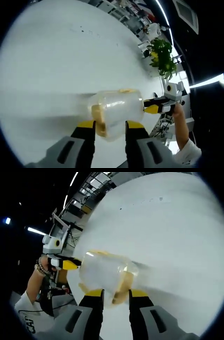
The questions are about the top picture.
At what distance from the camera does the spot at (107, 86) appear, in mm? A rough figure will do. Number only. 245
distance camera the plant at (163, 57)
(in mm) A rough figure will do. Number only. 415
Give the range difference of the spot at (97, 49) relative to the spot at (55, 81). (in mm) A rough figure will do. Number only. 115
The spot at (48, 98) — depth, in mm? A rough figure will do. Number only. 117
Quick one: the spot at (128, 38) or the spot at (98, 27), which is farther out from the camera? spot at (128, 38)
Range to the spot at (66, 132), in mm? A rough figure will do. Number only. 123
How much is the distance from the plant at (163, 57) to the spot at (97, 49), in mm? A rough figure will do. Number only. 477
